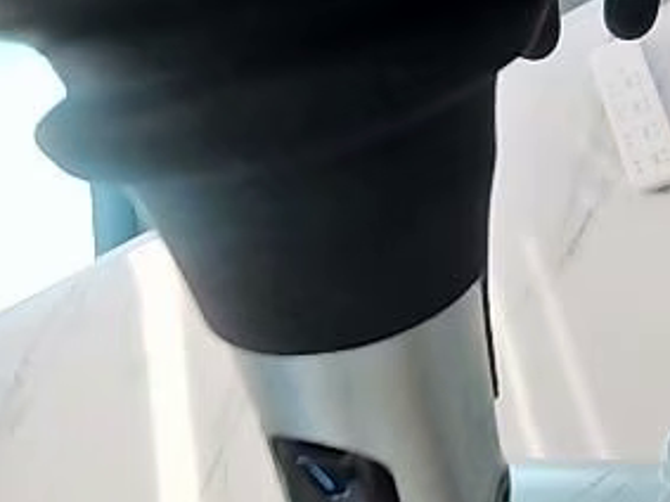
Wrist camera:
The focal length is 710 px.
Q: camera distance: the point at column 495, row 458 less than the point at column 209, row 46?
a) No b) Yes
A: a
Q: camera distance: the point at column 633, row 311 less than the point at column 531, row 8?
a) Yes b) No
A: b
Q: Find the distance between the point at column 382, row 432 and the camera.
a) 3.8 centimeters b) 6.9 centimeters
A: b
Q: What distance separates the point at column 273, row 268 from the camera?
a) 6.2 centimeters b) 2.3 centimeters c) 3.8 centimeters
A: a
